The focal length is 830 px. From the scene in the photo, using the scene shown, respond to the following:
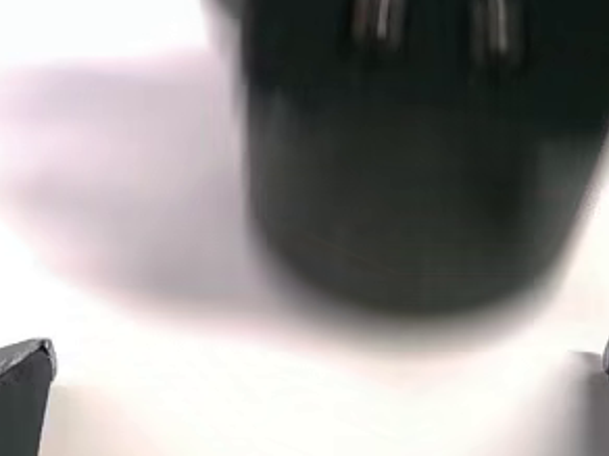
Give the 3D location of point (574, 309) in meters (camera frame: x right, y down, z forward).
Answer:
(0.036, 0.011, 0.113)

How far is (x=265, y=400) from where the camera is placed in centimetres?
10.3

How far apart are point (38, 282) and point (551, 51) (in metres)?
0.075

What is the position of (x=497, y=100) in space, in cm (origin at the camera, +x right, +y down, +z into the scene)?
(1.7, -1.1, 7.6)

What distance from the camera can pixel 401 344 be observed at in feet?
0.357

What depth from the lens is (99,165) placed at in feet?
0.423

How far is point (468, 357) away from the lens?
108 millimetres

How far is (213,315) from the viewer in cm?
11.1

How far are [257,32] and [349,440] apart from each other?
0.050m

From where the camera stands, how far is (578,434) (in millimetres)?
100

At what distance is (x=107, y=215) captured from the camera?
0.402 ft

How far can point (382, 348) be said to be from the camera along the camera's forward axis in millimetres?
108

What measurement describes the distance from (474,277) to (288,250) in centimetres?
2.4

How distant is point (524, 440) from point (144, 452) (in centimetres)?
4.6

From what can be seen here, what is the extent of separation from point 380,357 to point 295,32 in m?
0.049

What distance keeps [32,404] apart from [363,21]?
0.179 ft

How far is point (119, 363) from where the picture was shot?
0.347 ft

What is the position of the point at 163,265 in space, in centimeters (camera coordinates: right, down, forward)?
(-2.0, 0.5, 11.7)
